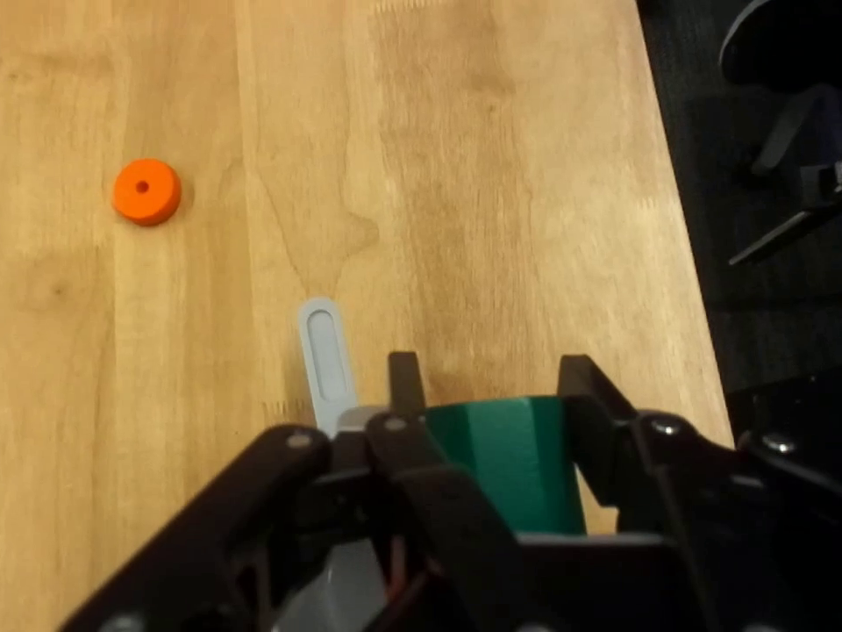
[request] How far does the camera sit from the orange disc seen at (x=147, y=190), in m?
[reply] 0.357 meters, roughly.
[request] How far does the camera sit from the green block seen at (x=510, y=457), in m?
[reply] 0.150 meters, roughly.
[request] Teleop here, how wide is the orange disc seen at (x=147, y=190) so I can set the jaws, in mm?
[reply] Around 39 millimeters, I'd say.
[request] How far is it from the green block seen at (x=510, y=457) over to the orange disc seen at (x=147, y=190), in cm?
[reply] My estimate is 27.9 centimeters.
